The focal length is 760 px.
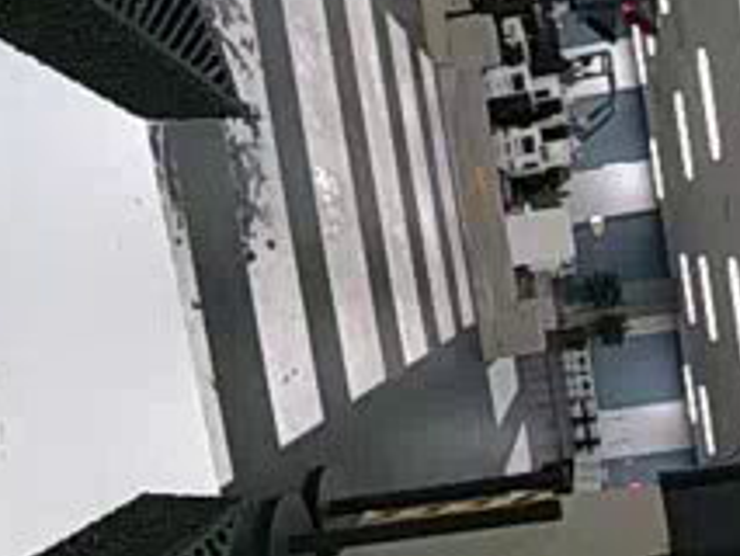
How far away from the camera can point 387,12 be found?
5052 millimetres

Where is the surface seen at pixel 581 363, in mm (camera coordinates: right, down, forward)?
(3801, 1527, 13108)

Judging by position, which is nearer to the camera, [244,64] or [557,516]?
[557,516]

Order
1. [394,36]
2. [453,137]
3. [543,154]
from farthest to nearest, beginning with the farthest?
1. [543,154]
2. [453,137]
3. [394,36]

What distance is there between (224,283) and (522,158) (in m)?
7.283

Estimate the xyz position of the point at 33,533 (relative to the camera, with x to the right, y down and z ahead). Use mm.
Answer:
(-198, 154, 490)

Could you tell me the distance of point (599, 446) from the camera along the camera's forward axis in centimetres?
1303.1

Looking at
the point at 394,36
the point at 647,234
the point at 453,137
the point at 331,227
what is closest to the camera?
the point at 331,227

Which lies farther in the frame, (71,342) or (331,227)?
(331,227)

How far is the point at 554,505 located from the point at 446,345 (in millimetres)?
2996

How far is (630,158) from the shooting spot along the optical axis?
1270.9 cm

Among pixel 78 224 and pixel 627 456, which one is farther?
pixel 627 456

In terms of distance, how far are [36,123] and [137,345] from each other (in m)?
0.173

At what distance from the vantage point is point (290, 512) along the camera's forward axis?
244.3cm

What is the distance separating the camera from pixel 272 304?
2697 mm

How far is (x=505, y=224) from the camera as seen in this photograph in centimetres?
791.3

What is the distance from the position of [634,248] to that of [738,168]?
580.2 centimetres

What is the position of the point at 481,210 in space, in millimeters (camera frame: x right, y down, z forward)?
(1074, -647, 7169)

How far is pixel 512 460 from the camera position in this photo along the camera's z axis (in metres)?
7.275

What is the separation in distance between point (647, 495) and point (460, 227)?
3.942 m

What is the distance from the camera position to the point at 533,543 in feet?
8.441

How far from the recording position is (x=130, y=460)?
585 millimetres

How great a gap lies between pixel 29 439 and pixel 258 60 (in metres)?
2.572
